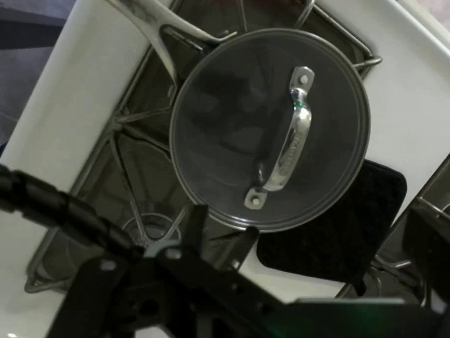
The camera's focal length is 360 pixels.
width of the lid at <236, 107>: 16.7 centimeters.
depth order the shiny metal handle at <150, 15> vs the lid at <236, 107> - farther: The lid.
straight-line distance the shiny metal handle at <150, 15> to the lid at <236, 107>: 9.0 centimeters.
